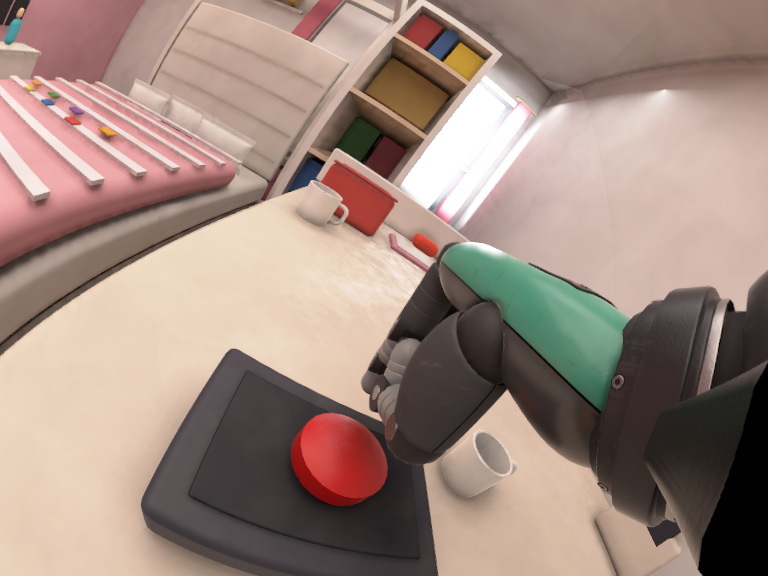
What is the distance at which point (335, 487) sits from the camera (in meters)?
0.120

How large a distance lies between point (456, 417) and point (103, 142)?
122.2 centimetres

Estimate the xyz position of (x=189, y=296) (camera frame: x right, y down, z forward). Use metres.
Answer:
(-0.214, 0.009, 0.273)

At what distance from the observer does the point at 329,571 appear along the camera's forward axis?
0.320ft

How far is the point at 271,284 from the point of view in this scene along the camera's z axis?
15.76 inches

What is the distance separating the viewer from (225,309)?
299mm

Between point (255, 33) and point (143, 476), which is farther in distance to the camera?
point (255, 33)

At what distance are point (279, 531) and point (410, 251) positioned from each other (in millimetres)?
1043

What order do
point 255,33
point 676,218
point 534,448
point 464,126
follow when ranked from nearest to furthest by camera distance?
1. point 534,448
2. point 676,218
3. point 255,33
4. point 464,126

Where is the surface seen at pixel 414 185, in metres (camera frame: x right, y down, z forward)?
(0.264, -0.886, 2.413)

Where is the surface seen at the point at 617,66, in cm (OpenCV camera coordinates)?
(162.5, -154.2, 113.7)

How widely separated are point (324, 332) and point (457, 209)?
2.306 m

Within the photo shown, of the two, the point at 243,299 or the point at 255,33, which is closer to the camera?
the point at 243,299

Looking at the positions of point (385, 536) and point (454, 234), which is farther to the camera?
point (454, 234)

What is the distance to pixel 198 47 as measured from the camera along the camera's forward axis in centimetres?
143.6

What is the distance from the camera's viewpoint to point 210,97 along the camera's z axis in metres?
1.644

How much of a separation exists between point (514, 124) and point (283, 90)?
75.81 inches

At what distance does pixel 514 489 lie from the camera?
12.79 inches

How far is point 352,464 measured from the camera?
132 millimetres

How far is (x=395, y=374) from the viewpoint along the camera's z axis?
0.518ft

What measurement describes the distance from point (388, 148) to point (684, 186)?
174.9 centimetres

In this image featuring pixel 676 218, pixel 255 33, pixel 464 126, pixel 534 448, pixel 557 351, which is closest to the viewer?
pixel 557 351

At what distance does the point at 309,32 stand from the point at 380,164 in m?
1.453
